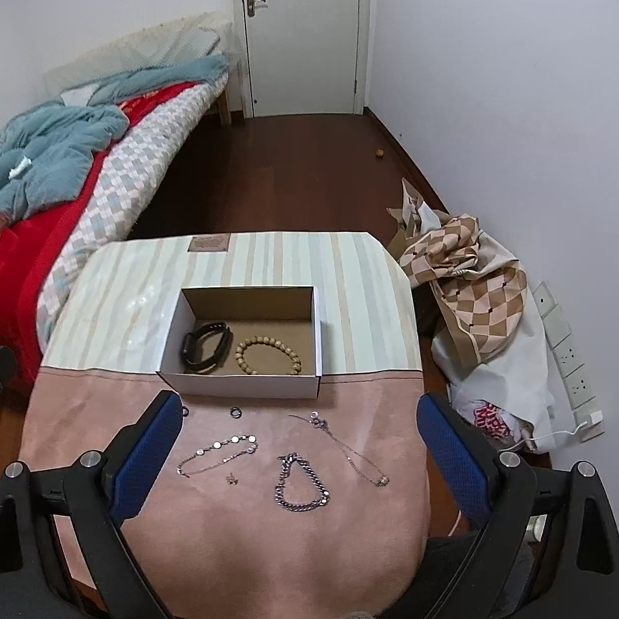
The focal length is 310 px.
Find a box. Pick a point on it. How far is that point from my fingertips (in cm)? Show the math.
Where the fingertips would meet: pixel (302, 393), depth ≈ 12.9 cm
Box: pixel (285, 315), depth ≈ 41.8 cm
Ahead = object depth - fingertip depth = 41.8 - 12.9 = 28.9 cm
Right of the fingertips ≈ -2.0 cm
Down from the fingertips ≈ -2.8 cm
Distance = √(ahead² + right² + down²) = √(28.9² + (-2.0)² + (-2.8)²) = 29.1 cm
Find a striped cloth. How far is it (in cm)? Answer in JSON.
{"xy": [113, 322], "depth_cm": 42.9}
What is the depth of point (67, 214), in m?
0.543
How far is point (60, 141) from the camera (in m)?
0.676
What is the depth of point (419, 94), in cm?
116.0
